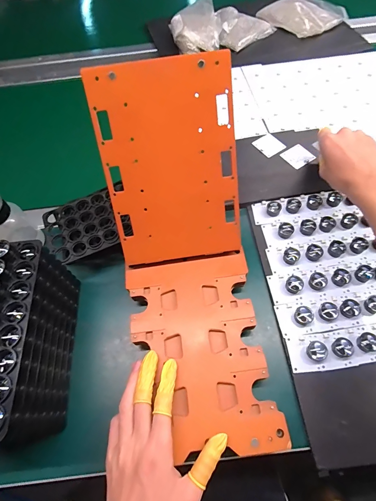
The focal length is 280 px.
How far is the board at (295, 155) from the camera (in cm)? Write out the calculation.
Edges: (279, 154), (316, 157)
Physical size ≈ 6.7 cm
Apparent size = √((316 − 279)² + (157 − 154)²) = 37 px
Distance = focal length × physical size / apparent size = 280 × 6.7 / 37 = 50.7 cm
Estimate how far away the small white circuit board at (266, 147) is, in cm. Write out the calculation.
Edges: (251, 143), (286, 147)
Physical size ≈ 6.4 cm
Apparent size = √((286 − 251)² + (147 − 143)²) = 35 px
Distance = focal length × physical size / apparent size = 280 × 6.4 / 35 = 51.2 cm
